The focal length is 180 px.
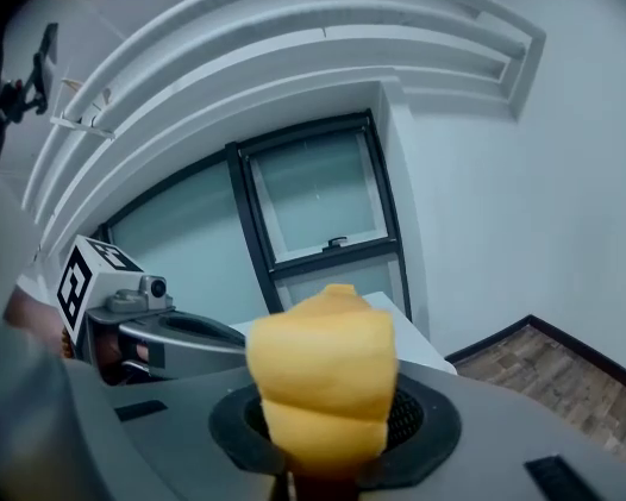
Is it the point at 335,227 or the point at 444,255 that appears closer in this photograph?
the point at 444,255

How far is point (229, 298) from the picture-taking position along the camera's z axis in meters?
1.266

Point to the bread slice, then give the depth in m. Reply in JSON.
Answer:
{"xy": [321, 373], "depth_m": 0.048}

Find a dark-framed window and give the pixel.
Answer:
[319,218]

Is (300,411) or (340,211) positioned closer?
(300,411)

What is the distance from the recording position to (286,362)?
51 millimetres

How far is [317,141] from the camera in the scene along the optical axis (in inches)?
42.06

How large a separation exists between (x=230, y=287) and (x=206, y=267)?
0.235m

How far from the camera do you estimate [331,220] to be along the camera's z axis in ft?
3.728

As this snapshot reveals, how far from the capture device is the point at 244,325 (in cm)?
80.6

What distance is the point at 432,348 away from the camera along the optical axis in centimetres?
33.0

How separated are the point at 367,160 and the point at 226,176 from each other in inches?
36.08

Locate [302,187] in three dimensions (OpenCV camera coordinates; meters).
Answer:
(-0.068, -0.398, 1.124)

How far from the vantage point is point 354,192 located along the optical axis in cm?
109.5

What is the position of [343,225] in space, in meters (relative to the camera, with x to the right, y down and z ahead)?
(0.191, -0.161, 1.133)

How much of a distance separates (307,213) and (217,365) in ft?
3.581

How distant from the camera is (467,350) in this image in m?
0.840

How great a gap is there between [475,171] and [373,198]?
0.622 metres
